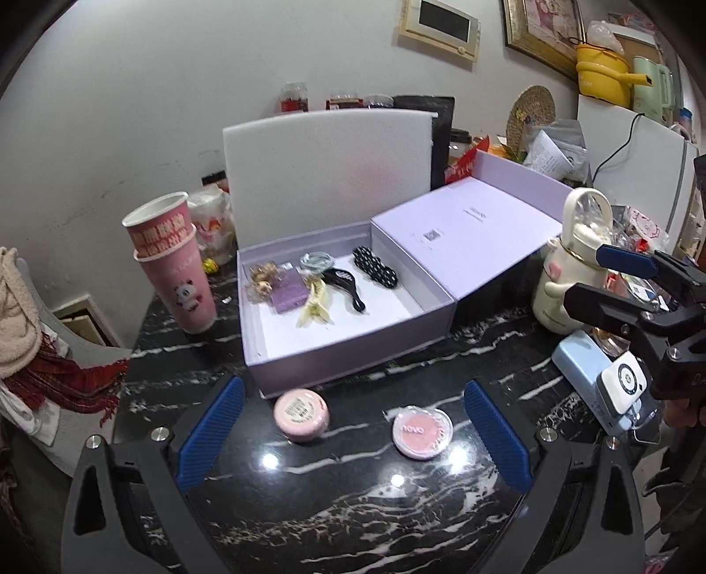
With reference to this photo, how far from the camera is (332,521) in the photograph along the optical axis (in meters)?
0.164

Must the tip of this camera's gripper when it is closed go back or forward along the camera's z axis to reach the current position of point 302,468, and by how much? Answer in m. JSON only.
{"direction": "forward", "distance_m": 0.071}

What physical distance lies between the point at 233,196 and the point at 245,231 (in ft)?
0.210

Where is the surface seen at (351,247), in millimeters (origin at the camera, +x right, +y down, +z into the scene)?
(-1, -85, 444)

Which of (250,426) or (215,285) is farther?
(215,285)

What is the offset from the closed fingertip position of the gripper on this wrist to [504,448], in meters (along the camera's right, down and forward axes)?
(0.051, 0.014, -0.061)

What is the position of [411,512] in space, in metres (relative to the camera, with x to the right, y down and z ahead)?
(0.049, 0.174, 0.167)

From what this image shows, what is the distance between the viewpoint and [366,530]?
15.7cm

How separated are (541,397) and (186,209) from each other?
451 mm

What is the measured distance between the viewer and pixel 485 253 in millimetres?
302

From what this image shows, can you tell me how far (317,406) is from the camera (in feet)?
0.747

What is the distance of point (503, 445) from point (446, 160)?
1.496 feet

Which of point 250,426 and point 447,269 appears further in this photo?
point 447,269

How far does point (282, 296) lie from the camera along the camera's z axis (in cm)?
35.2

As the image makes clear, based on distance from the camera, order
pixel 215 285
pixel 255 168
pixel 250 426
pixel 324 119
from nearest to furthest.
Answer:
pixel 250 426
pixel 324 119
pixel 255 168
pixel 215 285

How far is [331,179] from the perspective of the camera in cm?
40.0

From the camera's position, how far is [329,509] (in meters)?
0.173

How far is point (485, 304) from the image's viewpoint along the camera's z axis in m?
0.353

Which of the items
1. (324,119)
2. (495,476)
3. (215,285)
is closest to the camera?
(495,476)

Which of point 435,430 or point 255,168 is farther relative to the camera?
point 255,168

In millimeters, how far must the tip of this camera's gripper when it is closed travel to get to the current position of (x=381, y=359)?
164

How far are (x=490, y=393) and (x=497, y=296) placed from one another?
324 millimetres

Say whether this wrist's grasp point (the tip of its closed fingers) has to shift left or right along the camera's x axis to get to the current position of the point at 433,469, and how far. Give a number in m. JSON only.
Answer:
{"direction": "right", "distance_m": 0.072}

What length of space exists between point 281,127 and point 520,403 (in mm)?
487

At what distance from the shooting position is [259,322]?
33.9cm

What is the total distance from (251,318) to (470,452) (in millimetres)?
301

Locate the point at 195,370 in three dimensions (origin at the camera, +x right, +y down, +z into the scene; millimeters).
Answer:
(-190, 87, 281)
